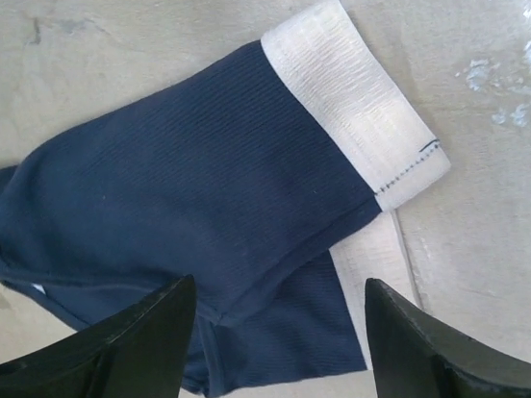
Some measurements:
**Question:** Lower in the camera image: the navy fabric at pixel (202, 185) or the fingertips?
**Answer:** In the camera image, the fingertips appear lower than the navy fabric at pixel (202, 185).

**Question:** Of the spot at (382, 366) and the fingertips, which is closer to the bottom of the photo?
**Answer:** The spot at (382, 366) is closer to the bottom edge than the fingertips.

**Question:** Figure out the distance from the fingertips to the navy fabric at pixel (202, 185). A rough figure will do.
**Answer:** The distance separating the navy fabric at pixel (202, 185) from the fingertips is 8 centimetres.

